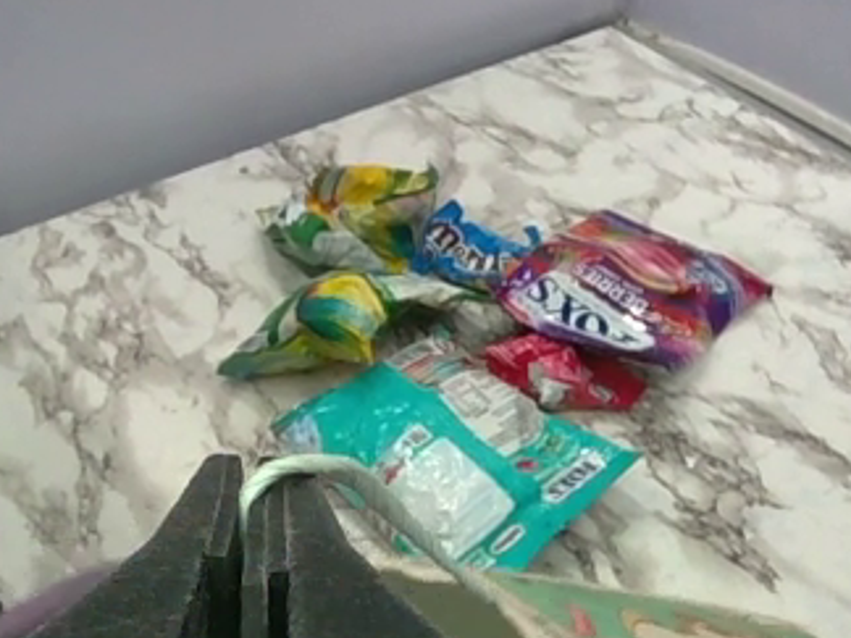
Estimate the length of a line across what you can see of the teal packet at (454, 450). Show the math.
Actual size ≈ 14.8 cm
Opposite edges: (345, 384), (569, 521)
Size in pixels = sqrt((569 - 345)^2 + (521 - 384)^2) = 263 px
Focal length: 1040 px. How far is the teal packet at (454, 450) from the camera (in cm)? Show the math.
Distance from the camera = focal length * actual size / size in pixels = 1040 * 14.8 / 263 = 58.5 cm
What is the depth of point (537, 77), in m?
0.929
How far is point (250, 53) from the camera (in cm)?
87.0
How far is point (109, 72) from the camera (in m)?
0.827
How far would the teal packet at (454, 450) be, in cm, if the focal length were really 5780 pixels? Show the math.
Distance from the camera = focal length * actual size / size in pixels = 5780 * 14.8 / 263 = 325.3 cm
